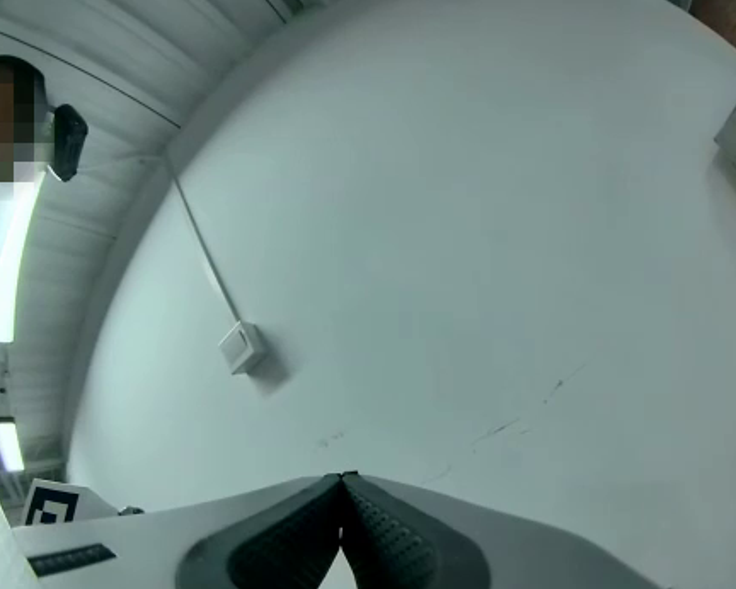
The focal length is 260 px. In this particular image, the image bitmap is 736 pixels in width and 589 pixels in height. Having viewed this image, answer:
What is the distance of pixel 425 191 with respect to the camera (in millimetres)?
485

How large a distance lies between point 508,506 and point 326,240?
58.9 centimetres

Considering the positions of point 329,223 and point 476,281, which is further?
point 329,223

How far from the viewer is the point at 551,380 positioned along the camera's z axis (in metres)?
0.337

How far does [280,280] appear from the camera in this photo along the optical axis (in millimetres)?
550

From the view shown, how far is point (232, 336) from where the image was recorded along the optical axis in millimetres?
503

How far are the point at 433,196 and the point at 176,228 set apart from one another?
849 mm

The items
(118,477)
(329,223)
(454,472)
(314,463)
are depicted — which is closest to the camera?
(454,472)

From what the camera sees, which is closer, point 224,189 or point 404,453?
point 404,453

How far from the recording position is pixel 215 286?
619 mm

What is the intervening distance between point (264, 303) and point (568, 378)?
0.590 m

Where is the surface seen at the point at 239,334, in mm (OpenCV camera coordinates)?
(-271, 79, 498)

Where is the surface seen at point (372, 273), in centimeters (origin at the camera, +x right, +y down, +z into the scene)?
(0.8, -3.9, 48.0)

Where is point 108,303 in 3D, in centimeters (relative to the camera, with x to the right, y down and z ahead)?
(-133.2, -1.5, 96.6)

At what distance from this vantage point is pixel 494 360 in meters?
0.374

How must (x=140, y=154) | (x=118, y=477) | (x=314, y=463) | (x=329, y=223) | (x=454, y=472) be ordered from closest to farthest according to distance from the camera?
(x=454, y=472) → (x=314, y=463) → (x=329, y=223) → (x=118, y=477) → (x=140, y=154)

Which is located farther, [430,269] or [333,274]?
[333,274]

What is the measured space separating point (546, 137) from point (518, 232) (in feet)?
0.745

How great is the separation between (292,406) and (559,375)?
48.0 cm

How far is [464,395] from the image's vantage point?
37.6 centimetres

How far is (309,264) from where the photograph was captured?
0.532 metres

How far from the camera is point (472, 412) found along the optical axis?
0.364 m

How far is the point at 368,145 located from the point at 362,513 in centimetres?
63.9
